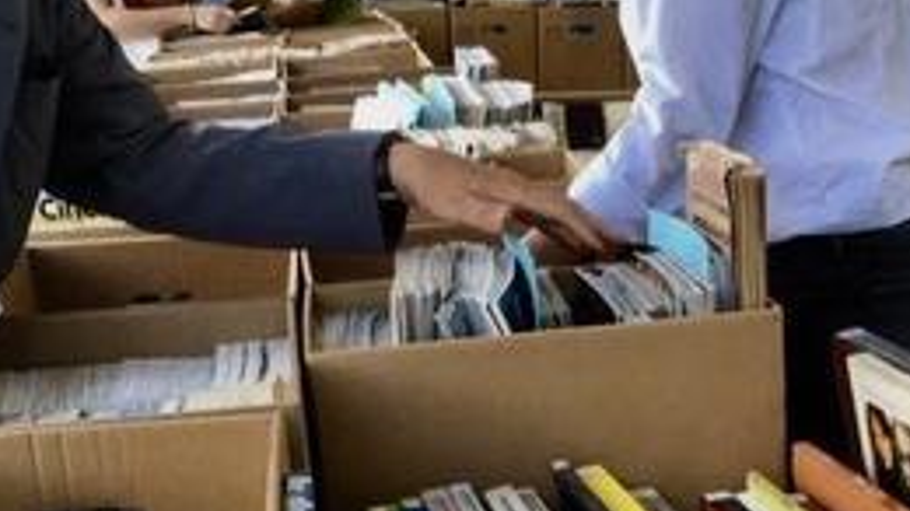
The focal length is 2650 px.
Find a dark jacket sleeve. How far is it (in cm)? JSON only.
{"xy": [197, 159], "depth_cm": 227.9}
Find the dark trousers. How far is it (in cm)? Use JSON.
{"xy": [852, 299], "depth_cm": 261.4}
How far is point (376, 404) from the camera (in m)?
2.039
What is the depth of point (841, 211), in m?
2.557
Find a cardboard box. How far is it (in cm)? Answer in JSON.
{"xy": [544, 407], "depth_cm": 205.6}
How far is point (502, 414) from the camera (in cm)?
205.3
